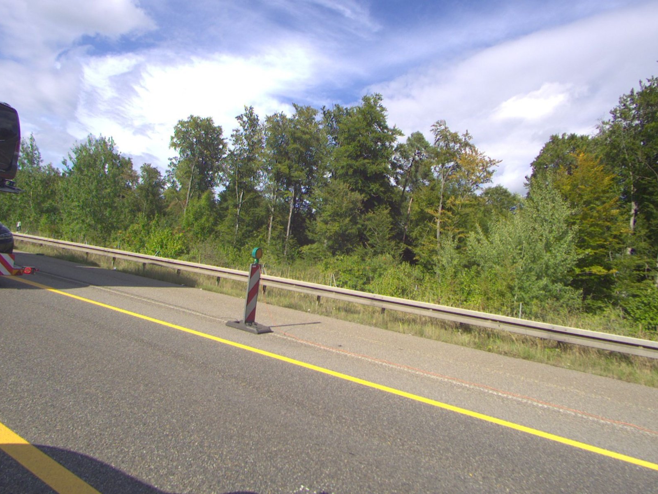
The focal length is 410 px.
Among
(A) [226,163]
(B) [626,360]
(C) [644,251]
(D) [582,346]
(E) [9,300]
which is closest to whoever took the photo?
(E) [9,300]

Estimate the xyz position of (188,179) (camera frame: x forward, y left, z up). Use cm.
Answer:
(7937, 2755, 1272)

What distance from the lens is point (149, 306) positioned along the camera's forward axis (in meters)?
8.63

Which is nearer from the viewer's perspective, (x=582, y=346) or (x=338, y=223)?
(x=582, y=346)

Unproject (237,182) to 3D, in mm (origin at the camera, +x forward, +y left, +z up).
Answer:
(72033, 16353, 11033)

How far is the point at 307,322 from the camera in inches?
355

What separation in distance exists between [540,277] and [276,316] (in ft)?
70.7

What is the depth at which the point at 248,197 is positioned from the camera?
7210cm

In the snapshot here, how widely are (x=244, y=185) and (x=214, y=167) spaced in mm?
8430

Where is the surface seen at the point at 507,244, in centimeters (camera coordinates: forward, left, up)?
(2283, -991, 14)

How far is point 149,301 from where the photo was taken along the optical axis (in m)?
9.12

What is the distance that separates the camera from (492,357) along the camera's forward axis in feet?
25.6

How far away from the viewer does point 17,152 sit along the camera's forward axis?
855 centimetres

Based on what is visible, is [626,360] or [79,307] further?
[626,360]

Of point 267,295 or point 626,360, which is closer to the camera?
point 626,360

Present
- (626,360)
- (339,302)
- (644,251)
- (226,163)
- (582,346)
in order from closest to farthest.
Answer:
(626,360) → (582,346) → (339,302) → (644,251) → (226,163)

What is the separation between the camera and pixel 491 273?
24.1m

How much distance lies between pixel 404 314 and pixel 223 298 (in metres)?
5.01

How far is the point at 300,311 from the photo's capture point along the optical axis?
10.6m

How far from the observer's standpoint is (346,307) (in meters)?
11.8

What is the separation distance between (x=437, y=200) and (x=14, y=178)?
51.3 m

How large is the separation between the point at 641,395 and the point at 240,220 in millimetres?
71601

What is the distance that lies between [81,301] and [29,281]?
295 cm
